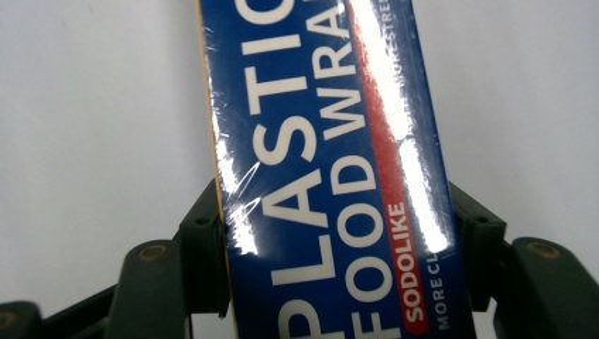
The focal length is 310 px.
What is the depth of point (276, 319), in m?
0.07
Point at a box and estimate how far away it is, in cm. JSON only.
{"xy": [346, 270], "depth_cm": 7.0}
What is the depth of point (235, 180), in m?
0.07
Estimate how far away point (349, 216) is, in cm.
7.2
